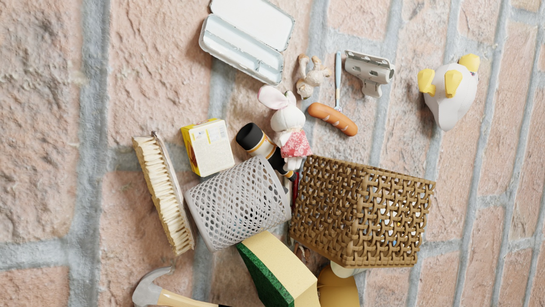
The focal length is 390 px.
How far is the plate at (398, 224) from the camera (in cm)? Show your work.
Opposite edges: (373, 187), (414, 235)
Real size parallel to the image plane ≈ 19.3 cm
Apparent size = √((414 − 373)² + (235 − 187)²) = 63 px
Distance = focal length × real size ÷ apparent size = 390 × 19.3 ÷ 63 = 119.5 cm
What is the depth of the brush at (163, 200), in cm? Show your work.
Opposite edges: (144, 136), (186, 251)
Real size parallel to the image plane ≈ 25.1 cm
Apparent size = √((186 − 144)² + (251 − 136)²) = 122 px
Distance = focal length × real size ÷ apparent size = 390 × 25.1 ÷ 122 = 80.2 cm
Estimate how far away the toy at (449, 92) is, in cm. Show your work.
Opposite edges: (449, 63), (448, 130)
Real size parallel to the image plane ≈ 19.7 cm
Apparent size = √((449 − 448)² + (130 − 63)²) = 67 px
Distance = focal length × real size ÷ apparent size = 390 × 19.7 ÷ 67 = 114.7 cm
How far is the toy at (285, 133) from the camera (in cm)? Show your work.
Opposite edges: (267, 85), (298, 169)
Real size parallel to the image plane ≈ 20.4 cm
Apparent size = √((298 − 267)² + (169 − 85)²) = 90 px
Distance = focal length × real size ÷ apparent size = 390 × 20.4 ÷ 90 = 88.4 cm
